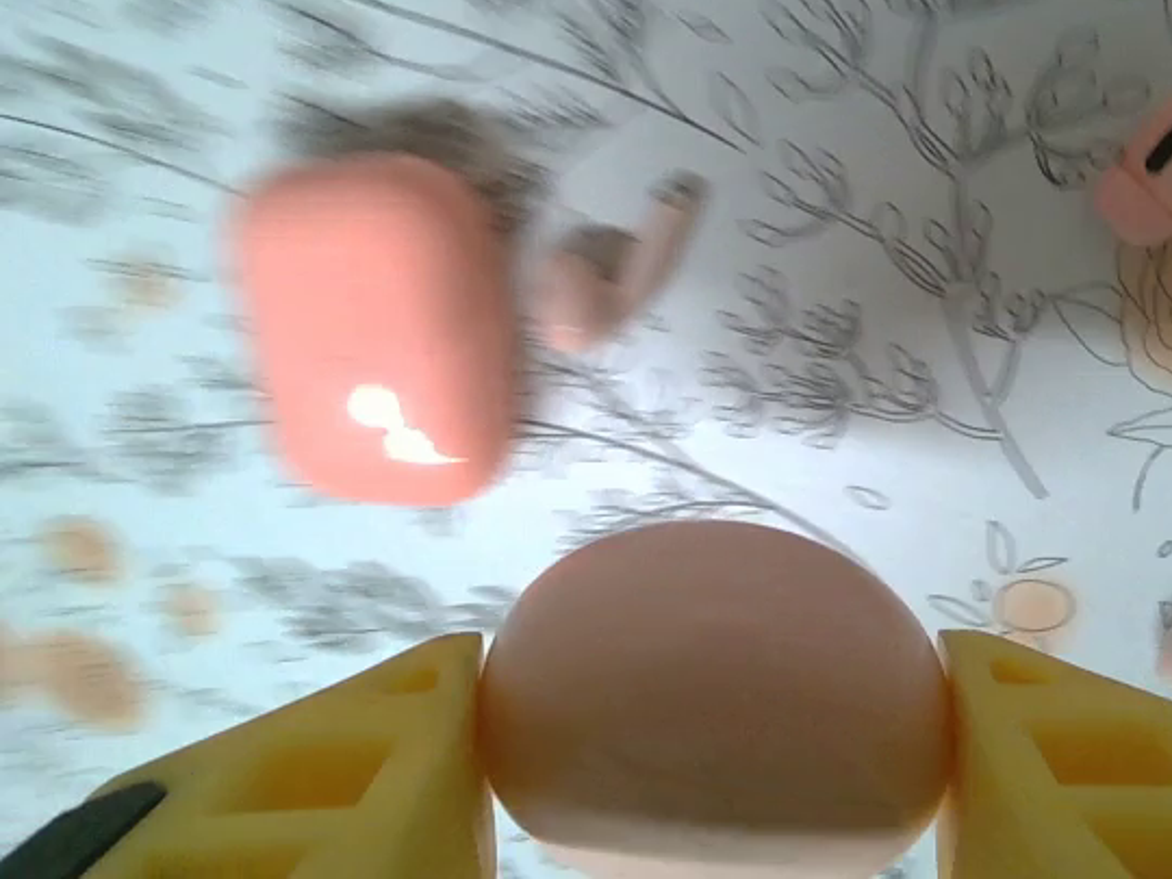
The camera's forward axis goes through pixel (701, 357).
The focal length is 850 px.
Prompt: What translation vector, in millimetres, points from the camera to the earbud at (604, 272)? Axes: x right, y up, z backward.
Response: (-16, 14, -143)

